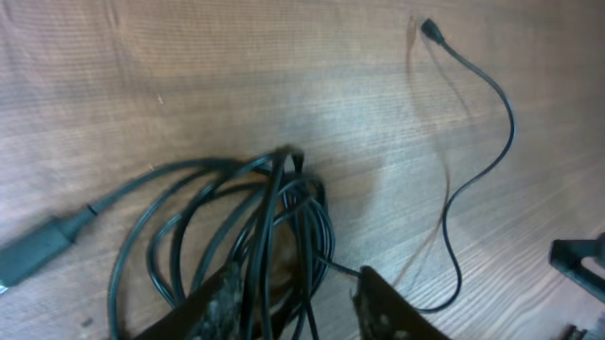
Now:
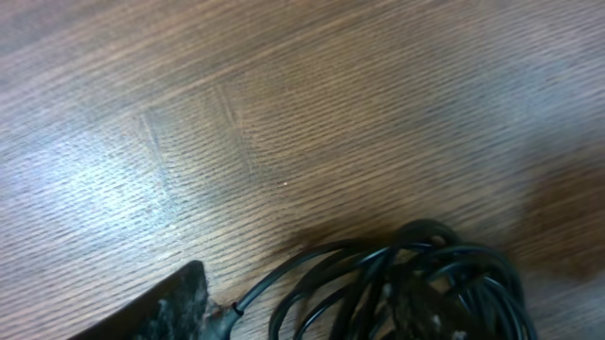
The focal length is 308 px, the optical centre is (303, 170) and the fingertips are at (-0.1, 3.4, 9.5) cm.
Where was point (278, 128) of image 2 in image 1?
[161, 47]
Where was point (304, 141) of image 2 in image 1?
[184, 66]
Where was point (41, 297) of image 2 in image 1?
out of view
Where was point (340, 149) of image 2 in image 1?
[215, 83]
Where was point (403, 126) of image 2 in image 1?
[265, 79]
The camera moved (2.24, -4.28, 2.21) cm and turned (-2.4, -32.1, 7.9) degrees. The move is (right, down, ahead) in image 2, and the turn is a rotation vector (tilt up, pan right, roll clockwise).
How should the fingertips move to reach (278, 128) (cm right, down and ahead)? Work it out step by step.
Match in image 1: (161, 47)
Lens distortion: small
With the camera's turn undone = (161, 47) rotated by (2.4, 32.1, -7.9) degrees = (327, 52)
Parallax in y = 52 - 128 = -76 px
Pixels from centre = 52 - 170 = -118 px
Depth = (focal length * move down - pixels from centre * move ahead) / parallax = (308 * (-4.28) - (-118) * 2.21) / (-76) = (-1318.24 - (-260.78)) / (-76) = -1057.46 / (-76) = 13.9 cm
Right of the camera = (x - centre x) * depth / focal length = (278 - 303) * 13.9 / 308 = -1.1 cm
Down from the camera = (y - centre y) * depth / focal length = (128 - 170) * 13.9 / 308 = -1.9 cm
Offset = (right, down, depth) - fingertips = (-1.1, -1.9, 13.9) - (-0.1, 3.4, 9.5) = (-1.0, -5.3, 4.4) cm
Between the fingers? no
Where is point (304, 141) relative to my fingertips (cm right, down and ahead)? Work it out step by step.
Match in image 1: (184, 66)
Lens distortion: small
With the camera's turn undone = (184, 66) rotated by (2.4, 32.1, -7.9) degrees = (348, 63)
Parallax in y = 63 - 141 = -78 px
Pixels from centre = 63 - 170 = -107 px
Depth = (focal length * move down - pixels from centre * move ahead) / parallax = (308 * (-4.28) - (-107) * 2.21) / (-78) = (-1318.24 - (-236.47)) / (-78) = -1081.77 / (-78) = 13.9 cm
Right of the camera = (x - centre x) * depth / focal length = (304 - 303) * 13.9 / 308 = 0.0 cm
Down from the camera = (y - centre y) * depth / focal length = (141 - 170) * 13.9 / 308 = -1.3 cm
Offset = (right, down, depth) - fingertips = (0.0, -1.3, 13.9) - (-0.1, 3.4, 9.5) = (0.1, -4.7, 4.4) cm
Between the fingers? no
